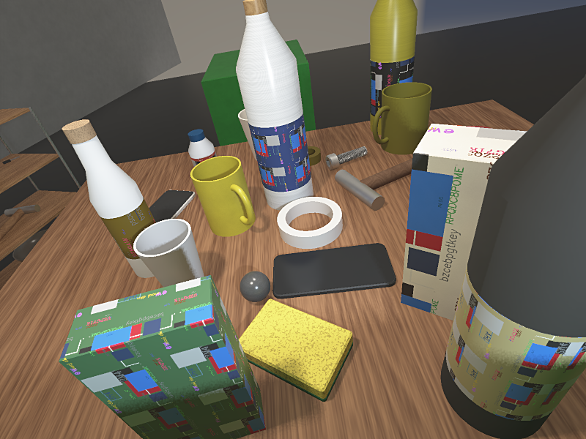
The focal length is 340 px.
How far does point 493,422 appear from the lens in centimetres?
27.8

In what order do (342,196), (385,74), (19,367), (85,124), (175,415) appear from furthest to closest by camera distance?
(385,74), (342,196), (19,367), (85,124), (175,415)

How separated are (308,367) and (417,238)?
0.169 meters

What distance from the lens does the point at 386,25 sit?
2.069ft

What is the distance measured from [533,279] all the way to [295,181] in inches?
16.12

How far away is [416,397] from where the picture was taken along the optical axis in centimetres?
32.6

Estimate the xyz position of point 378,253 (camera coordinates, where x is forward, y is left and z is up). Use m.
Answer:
(0.470, -0.119, -0.047)

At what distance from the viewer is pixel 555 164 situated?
0.159 meters

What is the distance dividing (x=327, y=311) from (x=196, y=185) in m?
0.266

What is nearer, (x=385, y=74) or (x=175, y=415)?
(x=175, y=415)

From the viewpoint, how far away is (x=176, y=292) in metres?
0.236

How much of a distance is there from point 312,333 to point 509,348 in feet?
0.640

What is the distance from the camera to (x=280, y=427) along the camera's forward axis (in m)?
0.322

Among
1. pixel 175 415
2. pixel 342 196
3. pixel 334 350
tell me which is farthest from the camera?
pixel 342 196

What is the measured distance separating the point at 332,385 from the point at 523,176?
0.266 metres

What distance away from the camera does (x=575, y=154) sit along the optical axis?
0.153 metres

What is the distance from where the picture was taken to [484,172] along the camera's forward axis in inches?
10.46

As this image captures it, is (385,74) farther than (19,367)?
Yes

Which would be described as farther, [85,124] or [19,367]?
[19,367]

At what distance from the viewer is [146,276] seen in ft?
1.673

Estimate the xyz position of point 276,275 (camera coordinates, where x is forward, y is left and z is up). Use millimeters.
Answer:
(466, 23, -77)

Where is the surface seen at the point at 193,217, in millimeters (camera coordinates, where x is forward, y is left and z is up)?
(619, 183, 3)

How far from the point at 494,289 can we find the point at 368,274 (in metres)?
0.238
